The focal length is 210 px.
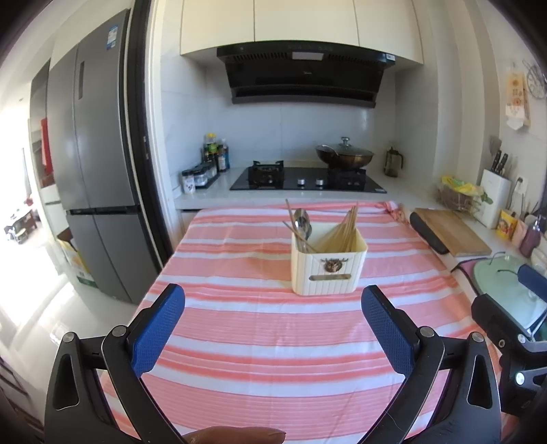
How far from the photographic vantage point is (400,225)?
2.414ft

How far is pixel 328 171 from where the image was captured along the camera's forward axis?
1.167 m

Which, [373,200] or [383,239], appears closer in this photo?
[383,239]

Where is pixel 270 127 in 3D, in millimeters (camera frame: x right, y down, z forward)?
(-11, -636, 1256)

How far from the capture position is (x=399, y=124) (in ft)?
3.536

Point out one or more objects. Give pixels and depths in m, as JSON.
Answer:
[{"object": "pink-and-white striped tablecloth", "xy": [274, 342], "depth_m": 0.367}]

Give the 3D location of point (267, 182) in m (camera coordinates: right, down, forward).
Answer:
(-0.020, -0.214, 1.033)

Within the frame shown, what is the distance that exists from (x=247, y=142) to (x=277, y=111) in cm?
29.2

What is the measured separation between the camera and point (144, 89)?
594 millimetres

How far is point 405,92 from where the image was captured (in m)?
0.908

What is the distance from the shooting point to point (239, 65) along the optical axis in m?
0.893

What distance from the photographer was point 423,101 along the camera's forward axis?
76.6cm

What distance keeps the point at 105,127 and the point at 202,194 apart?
0.607 meters

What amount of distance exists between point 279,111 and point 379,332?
136.4cm

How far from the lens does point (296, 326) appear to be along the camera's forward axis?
397 mm

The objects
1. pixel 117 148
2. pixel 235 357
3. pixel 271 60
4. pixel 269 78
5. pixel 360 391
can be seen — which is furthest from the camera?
pixel 269 78

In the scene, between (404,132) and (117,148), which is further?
(404,132)

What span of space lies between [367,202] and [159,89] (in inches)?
39.14
